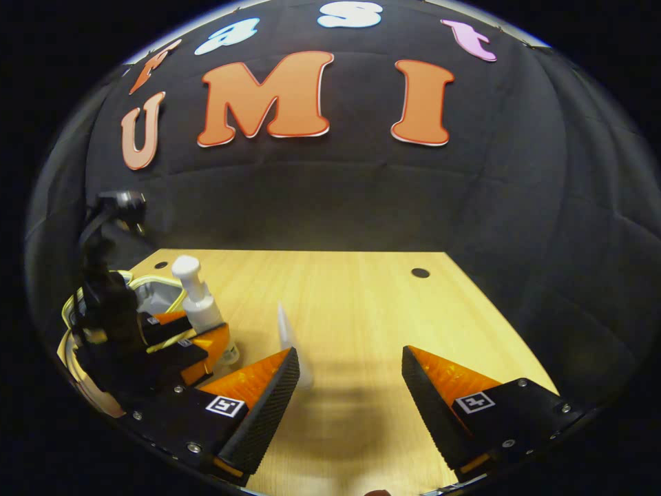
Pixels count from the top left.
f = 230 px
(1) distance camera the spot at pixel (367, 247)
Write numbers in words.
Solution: Twenty-seven inches
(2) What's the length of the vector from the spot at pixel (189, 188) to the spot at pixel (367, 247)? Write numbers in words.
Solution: Twenty-four inches
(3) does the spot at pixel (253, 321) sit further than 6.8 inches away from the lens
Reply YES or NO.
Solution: YES
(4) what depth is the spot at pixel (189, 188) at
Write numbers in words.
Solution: Twenty-two inches
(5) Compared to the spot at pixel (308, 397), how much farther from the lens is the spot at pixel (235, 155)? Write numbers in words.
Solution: Ten inches
